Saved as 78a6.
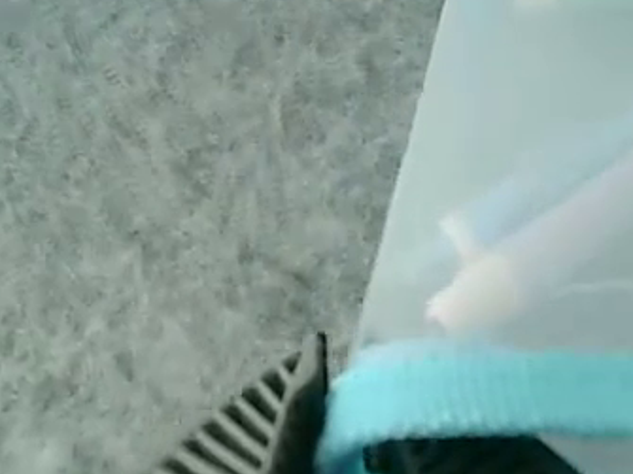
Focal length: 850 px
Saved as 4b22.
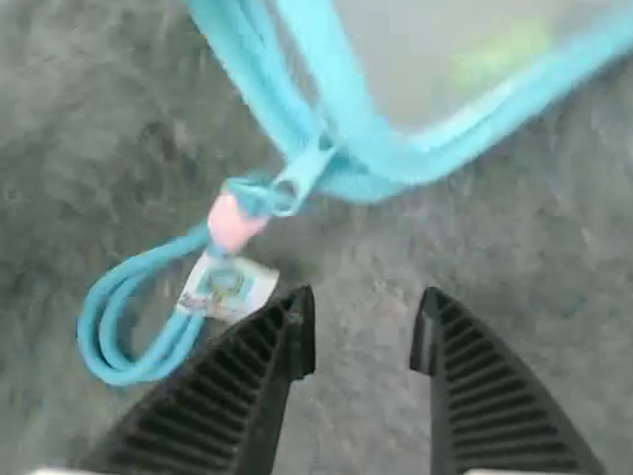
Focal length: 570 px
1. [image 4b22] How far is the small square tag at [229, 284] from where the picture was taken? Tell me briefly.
Looking through the camera, the small square tag at [229, 284] is about 22.8cm away.
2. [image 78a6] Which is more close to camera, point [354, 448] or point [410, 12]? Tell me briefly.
Between point [354, 448] and point [410, 12], the one more in the foreground is point [354, 448].
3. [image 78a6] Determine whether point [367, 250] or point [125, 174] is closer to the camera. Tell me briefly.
The nearer to the camera, of point [367, 250] and point [125, 174], is point [367, 250].
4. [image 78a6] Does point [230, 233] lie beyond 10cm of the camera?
yes
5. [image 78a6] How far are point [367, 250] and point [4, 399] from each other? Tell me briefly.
The distance of point [367, 250] from point [4, 399] is about 10.6cm.
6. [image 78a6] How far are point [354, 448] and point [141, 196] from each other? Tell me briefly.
Point [354, 448] and point [141, 196] sit about 16.0cm from each other.
